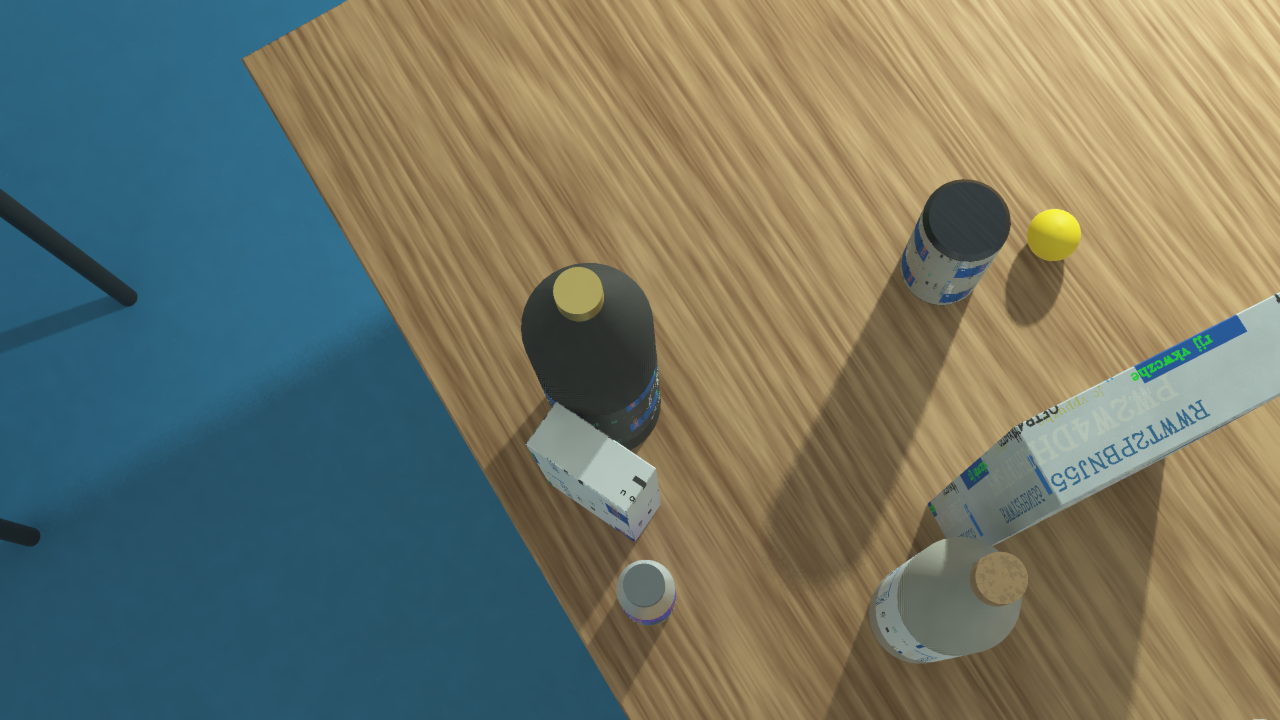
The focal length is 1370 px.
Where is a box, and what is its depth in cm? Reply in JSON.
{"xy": [1116, 428], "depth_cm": 79.9}
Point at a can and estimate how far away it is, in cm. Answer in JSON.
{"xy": [954, 241], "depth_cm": 102.6}
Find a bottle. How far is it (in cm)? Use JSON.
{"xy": [646, 592], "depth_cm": 97.0}
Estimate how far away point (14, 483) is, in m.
2.02
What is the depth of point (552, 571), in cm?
109.7
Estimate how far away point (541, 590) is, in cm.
195.2
